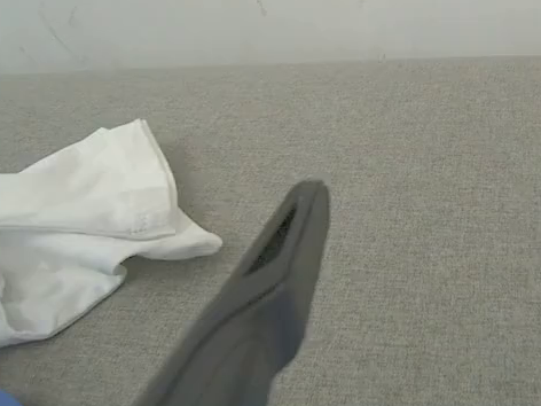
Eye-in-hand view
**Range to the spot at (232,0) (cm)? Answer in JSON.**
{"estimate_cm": 61.2}

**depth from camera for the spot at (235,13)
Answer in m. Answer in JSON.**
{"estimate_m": 0.622}

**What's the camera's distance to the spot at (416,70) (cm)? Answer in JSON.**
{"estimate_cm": 42.3}

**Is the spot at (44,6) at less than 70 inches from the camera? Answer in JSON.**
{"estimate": true}

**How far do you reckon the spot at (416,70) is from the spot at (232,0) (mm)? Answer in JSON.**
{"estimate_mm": 267}

